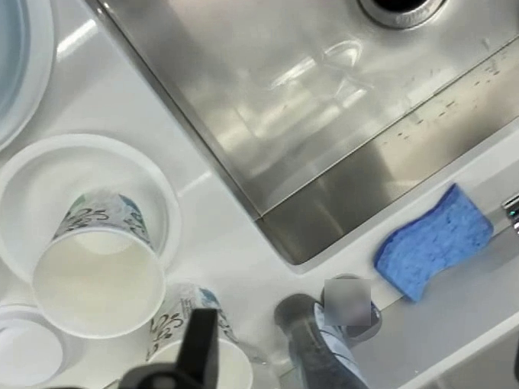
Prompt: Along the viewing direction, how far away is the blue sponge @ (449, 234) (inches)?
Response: 21.3 inches from the camera.

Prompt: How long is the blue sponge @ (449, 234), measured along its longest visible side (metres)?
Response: I'd say 0.108 metres.

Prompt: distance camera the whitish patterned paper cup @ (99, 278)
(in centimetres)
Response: Close to 43.8 centimetres.

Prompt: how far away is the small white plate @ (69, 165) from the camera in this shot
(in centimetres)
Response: I'd say 45.1 centimetres.

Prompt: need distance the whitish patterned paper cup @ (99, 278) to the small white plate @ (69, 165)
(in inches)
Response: Somewhere around 3.8 inches.

